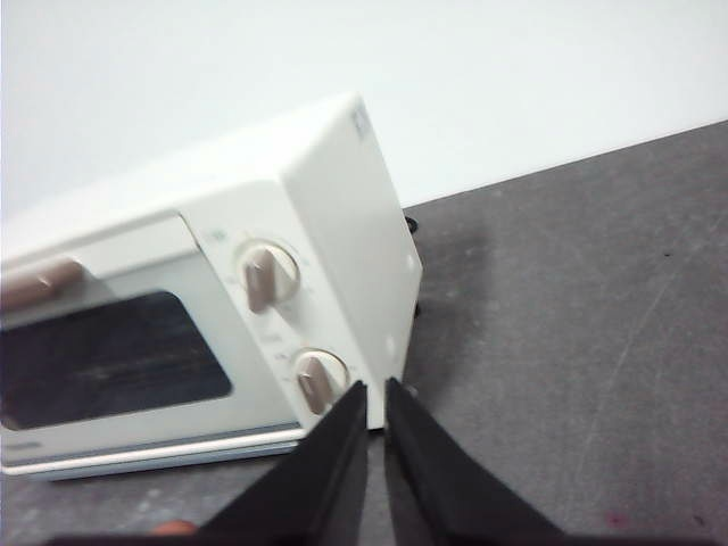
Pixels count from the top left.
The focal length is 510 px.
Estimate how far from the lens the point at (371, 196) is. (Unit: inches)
About 15.1 in from the camera.
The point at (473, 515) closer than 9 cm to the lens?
Yes.
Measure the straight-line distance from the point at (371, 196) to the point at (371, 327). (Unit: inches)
About 4.3 in apart.
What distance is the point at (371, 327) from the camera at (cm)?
Its depth is about 32.5 cm.
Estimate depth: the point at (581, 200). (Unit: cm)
57.9 cm from the camera.
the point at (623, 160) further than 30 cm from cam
Yes.
